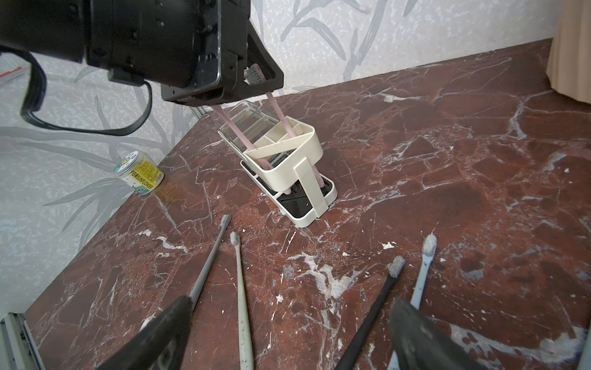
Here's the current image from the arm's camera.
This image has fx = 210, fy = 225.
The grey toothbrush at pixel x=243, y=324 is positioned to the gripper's left.
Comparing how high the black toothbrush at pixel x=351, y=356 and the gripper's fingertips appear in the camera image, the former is lower.
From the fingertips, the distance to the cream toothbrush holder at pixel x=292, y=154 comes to 16.2 cm.
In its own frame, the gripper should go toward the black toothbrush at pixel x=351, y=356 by 5.8 cm right and 12.8 cm down.
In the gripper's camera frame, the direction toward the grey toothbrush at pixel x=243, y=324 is down.
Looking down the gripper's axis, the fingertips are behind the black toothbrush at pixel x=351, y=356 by 4.4 cm.
